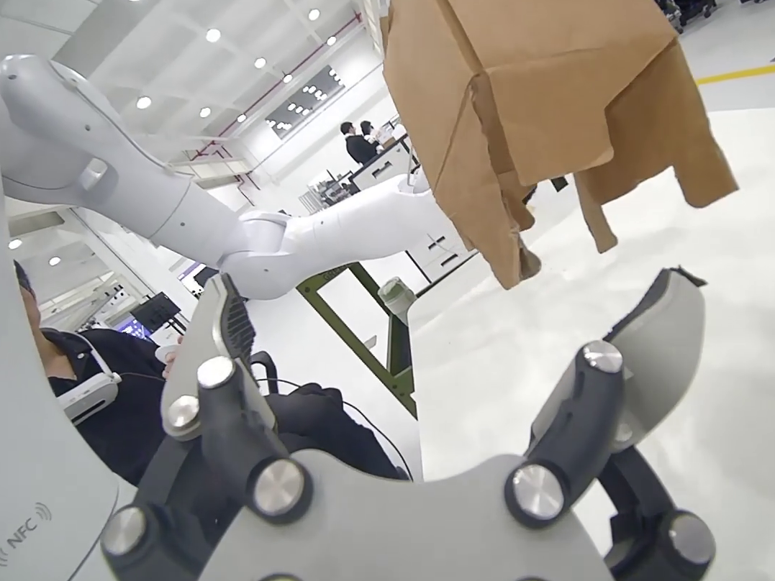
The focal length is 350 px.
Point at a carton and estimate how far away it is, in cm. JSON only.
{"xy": [521, 44], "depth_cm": 10.2}
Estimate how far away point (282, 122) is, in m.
6.137
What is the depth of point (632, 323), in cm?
8.1
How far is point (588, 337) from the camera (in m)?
0.333
